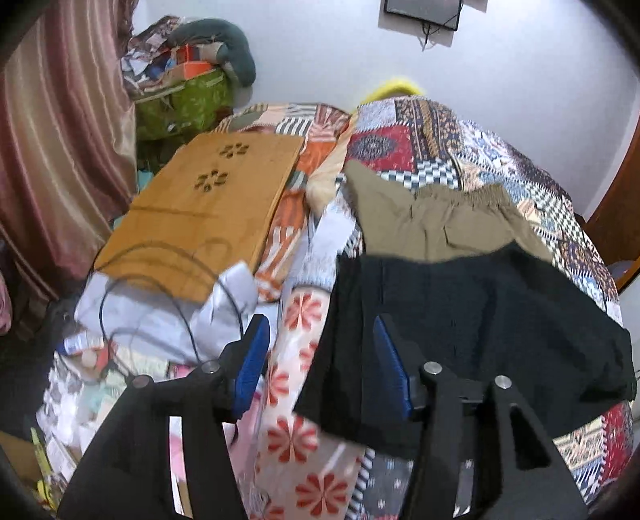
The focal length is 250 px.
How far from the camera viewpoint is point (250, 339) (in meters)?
0.093

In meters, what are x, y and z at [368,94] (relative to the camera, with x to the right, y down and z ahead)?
(0.287, -0.981, 1.215)

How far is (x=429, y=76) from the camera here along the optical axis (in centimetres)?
103.7

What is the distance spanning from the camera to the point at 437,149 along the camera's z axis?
47.7cm

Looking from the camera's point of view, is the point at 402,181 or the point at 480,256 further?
the point at 402,181

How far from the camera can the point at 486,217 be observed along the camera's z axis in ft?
1.096

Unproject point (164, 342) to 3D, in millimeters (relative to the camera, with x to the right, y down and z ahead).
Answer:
(-274, 146, 358)

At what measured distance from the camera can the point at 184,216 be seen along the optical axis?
0.413 metres

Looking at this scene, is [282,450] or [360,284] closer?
[282,450]

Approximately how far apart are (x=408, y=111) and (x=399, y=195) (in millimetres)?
398

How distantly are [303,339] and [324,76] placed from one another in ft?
4.861

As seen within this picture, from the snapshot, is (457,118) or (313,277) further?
(457,118)

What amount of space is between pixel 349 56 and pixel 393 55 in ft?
0.827

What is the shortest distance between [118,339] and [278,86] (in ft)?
4.965

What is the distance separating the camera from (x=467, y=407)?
58 millimetres

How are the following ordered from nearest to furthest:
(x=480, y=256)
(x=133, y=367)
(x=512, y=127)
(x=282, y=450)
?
(x=282, y=450), (x=480, y=256), (x=133, y=367), (x=512, y=127)

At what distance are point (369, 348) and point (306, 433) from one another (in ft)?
0.298

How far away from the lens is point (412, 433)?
0.150 meters

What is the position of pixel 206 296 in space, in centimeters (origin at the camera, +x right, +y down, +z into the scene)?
(-16.1, 5.2, 32.4)

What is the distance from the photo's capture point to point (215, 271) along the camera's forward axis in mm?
351

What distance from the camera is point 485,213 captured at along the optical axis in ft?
1.117

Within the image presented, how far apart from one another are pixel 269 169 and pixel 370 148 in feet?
0.774

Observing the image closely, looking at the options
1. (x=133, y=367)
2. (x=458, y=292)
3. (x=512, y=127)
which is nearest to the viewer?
(x=458, y=292)
